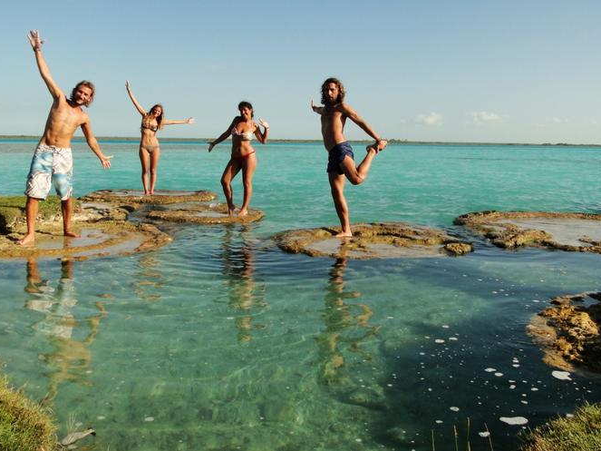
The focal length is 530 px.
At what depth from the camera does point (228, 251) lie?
27.1ft

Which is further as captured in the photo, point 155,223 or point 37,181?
point 155,223

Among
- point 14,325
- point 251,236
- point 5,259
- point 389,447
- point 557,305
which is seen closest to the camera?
point 389,447

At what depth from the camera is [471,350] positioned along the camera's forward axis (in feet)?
14.7

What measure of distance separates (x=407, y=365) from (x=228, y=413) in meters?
1.53

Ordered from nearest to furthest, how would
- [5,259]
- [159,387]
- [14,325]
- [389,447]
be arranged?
1. [389,447]
2. [159,387]
3. [14,325]
4. [5,259]

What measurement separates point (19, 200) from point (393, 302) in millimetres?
7620

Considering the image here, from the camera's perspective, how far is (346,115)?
8518mm

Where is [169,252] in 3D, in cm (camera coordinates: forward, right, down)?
(806, -200, 41)

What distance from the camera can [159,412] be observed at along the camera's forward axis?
3.44 metres

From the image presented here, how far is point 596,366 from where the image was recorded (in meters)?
4.21

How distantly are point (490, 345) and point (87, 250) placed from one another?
5.76m

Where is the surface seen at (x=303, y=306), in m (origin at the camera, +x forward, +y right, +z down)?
(5.62, 0.03, 0.85)

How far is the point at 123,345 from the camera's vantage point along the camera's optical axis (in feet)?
14.6

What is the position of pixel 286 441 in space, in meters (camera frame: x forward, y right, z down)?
(3.17, -0.08, 1.29)

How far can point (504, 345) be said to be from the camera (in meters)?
4.59

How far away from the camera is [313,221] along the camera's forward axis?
1241 centimetres

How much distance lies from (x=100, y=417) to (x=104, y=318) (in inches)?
72.5

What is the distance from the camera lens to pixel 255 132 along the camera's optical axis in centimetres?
1108

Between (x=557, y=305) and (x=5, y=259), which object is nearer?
(x=557, y=305)

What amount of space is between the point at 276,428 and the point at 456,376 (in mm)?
1513

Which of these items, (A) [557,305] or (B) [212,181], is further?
(B) [212,181]

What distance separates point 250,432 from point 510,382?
1.97m
